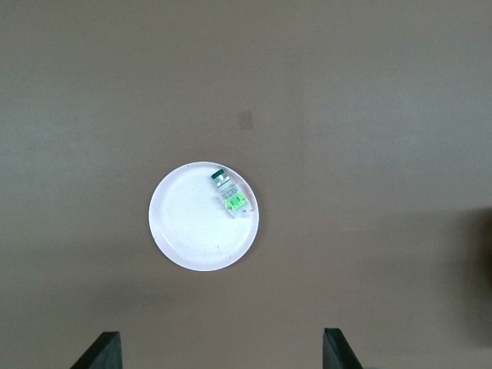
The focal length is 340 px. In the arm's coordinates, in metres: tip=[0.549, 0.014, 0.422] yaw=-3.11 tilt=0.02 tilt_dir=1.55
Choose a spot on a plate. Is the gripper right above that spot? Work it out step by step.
Plate: pixel (193, 228)
Spot straight below the gripper: (240, 218)
Gap right in the picture ≈ -0.082 m
Gap up in the picture ≈ -0.015 m
Picture right, in the arm's axes = (cos(yaw), sin(yaw)) = (cos(-3.11), sin(-3.11)) = (-1.000, -0.032)
Picture up, in the arm's axes = (-sin(yaw), cos(yaw)) = (0.032, -1.000)
Move = gap right × picture right + gap up × picture up = -0.082 × (-1.000, -0.032) + (-0.015) × (0.032, -1.000) = (0.082, 0.018) m
Goal = tip + move = (0.549, 0.014) + (0.082, 0.018) = (0.631, 0.032) m
Length of the move = √(0.082² + 0.018²) = 0.084 m
Lined up (within 0.02 m)? 0.084 ≥ 0.02, so no
